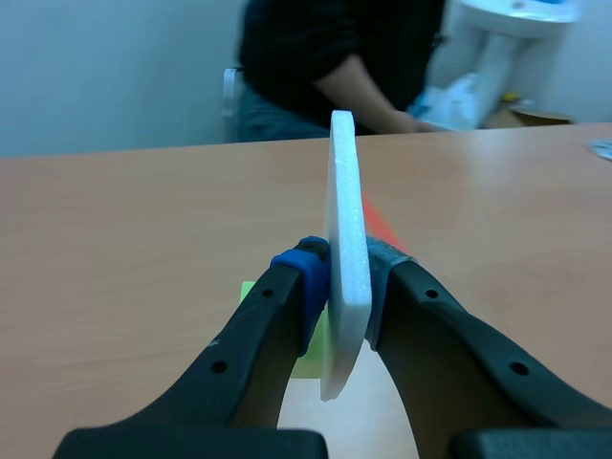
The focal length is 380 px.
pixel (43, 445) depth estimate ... 8.0 in
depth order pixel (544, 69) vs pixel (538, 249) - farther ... pixel (544, 69)
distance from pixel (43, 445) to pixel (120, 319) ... 3.3 in
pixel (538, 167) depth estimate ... 20.5 in
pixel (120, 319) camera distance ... 10.5 in
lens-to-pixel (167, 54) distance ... 27.8 in
